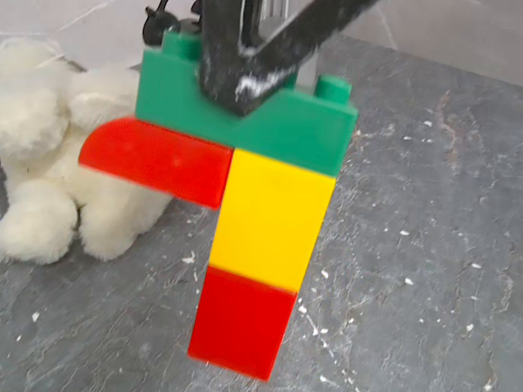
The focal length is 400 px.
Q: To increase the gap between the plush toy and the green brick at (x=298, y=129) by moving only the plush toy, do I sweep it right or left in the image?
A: Left.
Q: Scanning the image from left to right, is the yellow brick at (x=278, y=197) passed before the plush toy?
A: No.
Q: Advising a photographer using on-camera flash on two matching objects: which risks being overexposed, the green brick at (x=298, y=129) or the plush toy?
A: The green brick.
